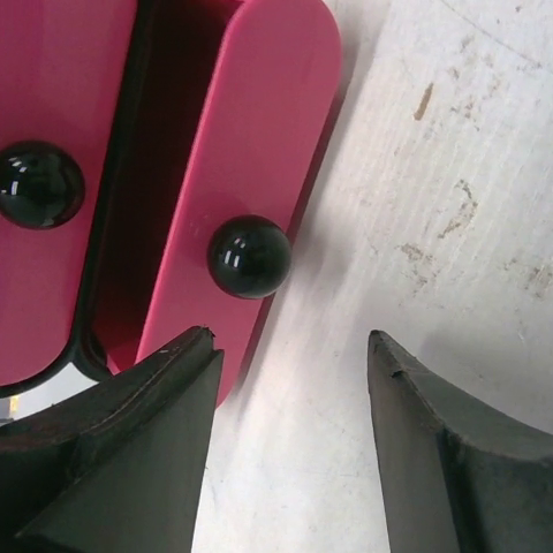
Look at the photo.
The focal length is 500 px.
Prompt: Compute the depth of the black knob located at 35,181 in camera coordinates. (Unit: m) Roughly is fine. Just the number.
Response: 0.16

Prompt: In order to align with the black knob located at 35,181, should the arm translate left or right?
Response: left

